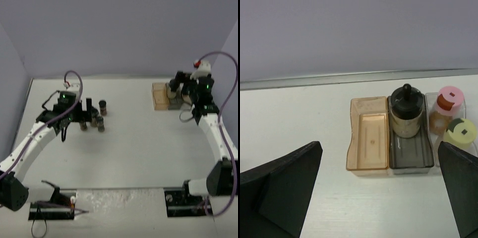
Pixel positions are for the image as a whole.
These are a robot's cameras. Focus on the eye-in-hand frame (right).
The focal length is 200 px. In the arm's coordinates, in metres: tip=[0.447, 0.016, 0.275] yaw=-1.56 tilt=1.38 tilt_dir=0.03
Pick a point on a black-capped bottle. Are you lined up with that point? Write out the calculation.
Black-capped bottle: pixel (406, 111)
Where the gripper would land if lowered straight down: (395, 197)
Offset right in the image ~ 0.030 m
Offset up in the image ~ 0.129 m
Image right, in the arm's axes = (cos(yaw), sin(yaw)) = (cos(-1.56), sin(-1.56)) = (0.011, -1.000)
Image up, in the arm's axes = (-sin(yaw), cos(yaw)) = (1.000, 0.011)
Move = offset right * image right + offset up * image up = 0.030 * (0.011, -1.000) + 0.129 * (1.000, 0.011) = (0.129, -0.029) m
Goal = tip + move = (0.447, 0.016) + (0.129, -0.029) = (0.576, -0.013) m
Length of the move = sqrt(0.129**2 + (-0.029)**2) = 0.132 m
Lined up (within 0.02 m)? 0.132 >= 0.02, so no
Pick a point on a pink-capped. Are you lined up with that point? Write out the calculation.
Pink-capped: pixel (450, 98)
Where the gripper would land if lowered straight down: (395, 197)
Offset right in the image ~ 0.110 m
Offset up in the image ~ 0.149 m
Image right, in the arm's axes = (cos(yaw), sin(yaw)) = (cos(-1.56), sin(-1.56)) = (0.011, -1.000)
Image up, in the arm's axes = (-sin(yaw), cos(yaw)) = (1.000, 0.011)
Move = offset right * image right + offset up * image up = 0.110 * (0.011, -1.000) + 0.149 * (1.000, 0.011) = (0.150, -0.108) m
Goal = tip + move = (0.447, 0.016) + (0.150, -0.108) = (0.597, -0.092) m
Length of the move = sqrt(0.150**2 + (-0.108)**2) = 0.185 m
Lined up (within 0.02 m)? 0.185 >= 0.02, so no
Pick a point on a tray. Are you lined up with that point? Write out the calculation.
Tray: pixel (369, 137)
Where the gripper would land if lowered straight down: (395, 197)
Offset right in the image ~ -0.056 m
Offset up in the image ~ 0.132 m
Image right, in the arm's axes = (cos(yaw), sin(yaw)) = (cos(-1.56), sin(-1.56)) = (0.011, -1.000)
Image up, in the arm's axes = (-sin(yaw), cos(yaw)) = (1.000, 0.011)
Move = offset right * image right + offset up * image up = -0.056 * (0.011, -1.000) + 0.132 * (1.000, 0.011) = (0.131, 0.057) m
Goal = tip + move = (0.447, 0.016) + (0.131, 0.057) = (0.578, 0.073) m
Length of the move = sqrt(0.131**2 + 0.057**2) = 0.143 m
Lined up (within 0.02 m)? 0.143 >= 0.02, so no
